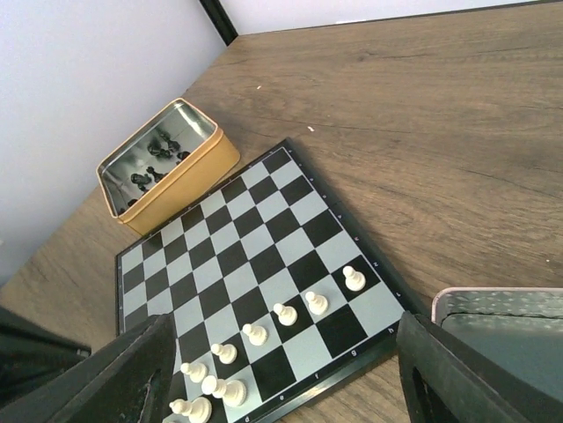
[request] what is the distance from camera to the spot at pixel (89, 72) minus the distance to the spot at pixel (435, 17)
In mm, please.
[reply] 169
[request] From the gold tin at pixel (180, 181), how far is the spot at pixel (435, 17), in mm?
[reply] 419
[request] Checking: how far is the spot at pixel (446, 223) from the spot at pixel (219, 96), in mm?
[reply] 480
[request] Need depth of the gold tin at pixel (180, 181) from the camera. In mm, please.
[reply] 446
